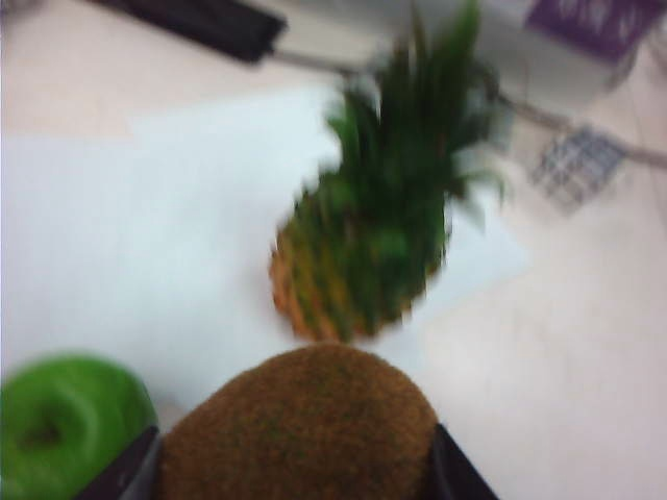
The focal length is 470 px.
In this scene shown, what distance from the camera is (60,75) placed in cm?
40.4

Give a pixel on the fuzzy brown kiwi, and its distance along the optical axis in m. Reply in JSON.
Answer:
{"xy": [303, 425], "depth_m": 0.088}

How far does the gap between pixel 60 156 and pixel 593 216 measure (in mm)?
493

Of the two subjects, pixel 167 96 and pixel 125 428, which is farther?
pixel 167 96

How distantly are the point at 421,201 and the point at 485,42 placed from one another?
40.4 cm

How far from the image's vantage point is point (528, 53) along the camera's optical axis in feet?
1.749

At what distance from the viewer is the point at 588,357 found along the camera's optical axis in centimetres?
38.1

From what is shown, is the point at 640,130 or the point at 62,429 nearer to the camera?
the point at 62,429

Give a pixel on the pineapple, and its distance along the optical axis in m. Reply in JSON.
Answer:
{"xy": [365, 261], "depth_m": 0.232}

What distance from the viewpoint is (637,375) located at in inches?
15.14

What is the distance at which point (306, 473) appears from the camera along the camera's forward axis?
0.271 ft

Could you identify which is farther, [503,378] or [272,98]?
[272,98]

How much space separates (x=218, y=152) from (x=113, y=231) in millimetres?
114

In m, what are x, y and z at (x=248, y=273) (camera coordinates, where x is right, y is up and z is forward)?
(-0.065, -0.018, 0.341)

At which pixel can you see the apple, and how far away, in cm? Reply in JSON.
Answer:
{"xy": [63, 427], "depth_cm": 19.4}

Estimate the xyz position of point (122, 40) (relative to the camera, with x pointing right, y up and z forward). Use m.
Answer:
(-0.206, 0.198, 0.453)

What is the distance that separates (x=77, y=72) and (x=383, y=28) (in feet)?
1.093

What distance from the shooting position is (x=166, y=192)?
0.363 meters

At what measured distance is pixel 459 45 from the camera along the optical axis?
0.176m

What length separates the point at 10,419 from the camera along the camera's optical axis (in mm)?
193
